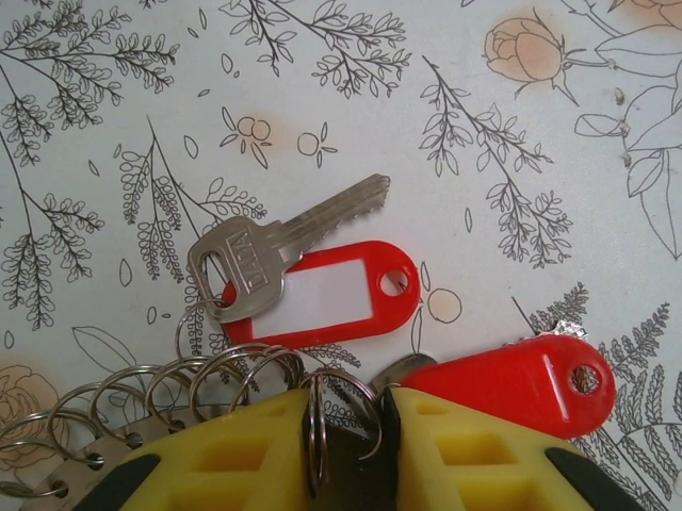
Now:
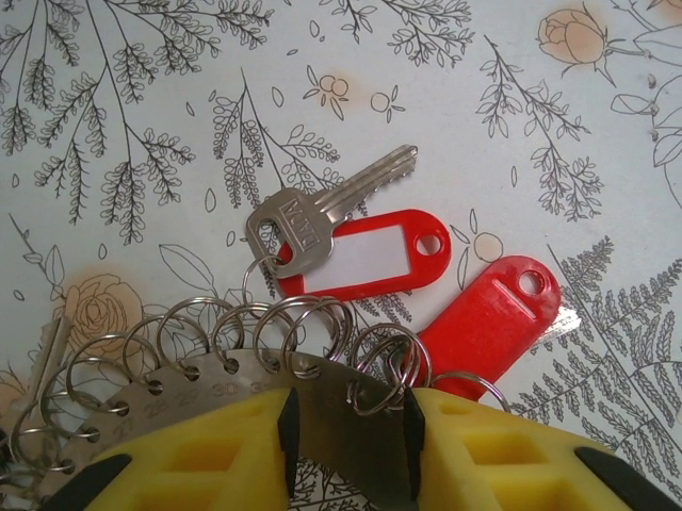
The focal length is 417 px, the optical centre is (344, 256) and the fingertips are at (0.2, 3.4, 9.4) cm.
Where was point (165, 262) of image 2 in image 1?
[81, 347]
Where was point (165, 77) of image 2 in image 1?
[62, 132]
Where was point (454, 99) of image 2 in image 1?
[393, 134]
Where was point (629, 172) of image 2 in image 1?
[600, 206]
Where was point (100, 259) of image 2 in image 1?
[7, 348]
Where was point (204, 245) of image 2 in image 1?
[122, 325]
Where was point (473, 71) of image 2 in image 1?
[413, 100]
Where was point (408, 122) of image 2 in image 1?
[342, 166]
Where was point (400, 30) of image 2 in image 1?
[325, 57]
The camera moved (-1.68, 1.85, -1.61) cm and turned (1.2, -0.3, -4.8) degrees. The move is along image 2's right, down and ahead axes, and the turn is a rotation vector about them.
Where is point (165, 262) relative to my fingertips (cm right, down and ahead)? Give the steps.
Same point in image 1: (81, 347)
Lens distortion: small
Corrected for the turn = (81, 347) rotated by (-1.2, 0.3, 4.8) degrees = (76, 334)
Parallax in x = 76 - 165 = -89 px
Pixels from centre = 76 - 344 = -268 px
Depth = (focal length * move right - pixels from centre * move ahead) / parallax = (417 * (-1.68) - (-268) * (-1.61)) / (-89) = (-700.56 - 431.48) / (-89) = -1132.04 / (-89) = 12.7 cm
Right of the camera = (x - centre x) * depth / focal length = (165 - 344) * 12.7 / 417 = -5.5 cm
Down from the camera = (y - centre y) * depth / focal length = (262 - 256) * 12.7 / 417 = 0.2 cm
Offset = (right, down, depth) - fingertips = (-5.5, 0.2, 12.7) - (0.2, 3.4, 9.4) = (-5.7, -3.2, 3.3) cm
Would closing now pinch that exact spot? no
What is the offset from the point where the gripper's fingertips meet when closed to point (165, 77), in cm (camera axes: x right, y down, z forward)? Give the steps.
Same point in image 1: (62, 132)
Lens distortion: small
Corrected for the turn = (62, 132) rotated by (-1.2, 0.3, 4.8) degrees = (78, 119)
Parallax in x = 78 - 165 = -87 px
Pixels from centre = 78 - 344 = -266 px
Depth = (focal length * move right - pixels from centre * move ahead) / parallax = (417 * (-1.68) - (-266) * (-1.61)) / (-87) = (-700.56 - 428.26) / (-87) = -1128.82 / (-87) = 13.0 cm
Right of the camera = (x - centre x) * depth / focal length = (165 - 344) * 13.0 / 417 = -5.6 cm
Down from the camera = (y - centre y) * depth / focal length = (77 - 256) * 13.0 / 417 = -5.6 cm
Offset = (right, down, depth) - fingertips = (-5.6, -5.6, 13.0) - (0.2, 3.4, 9.4) = (-5.8, -9.0, 3.6) cm
Would closing now pinch that exact spot? no
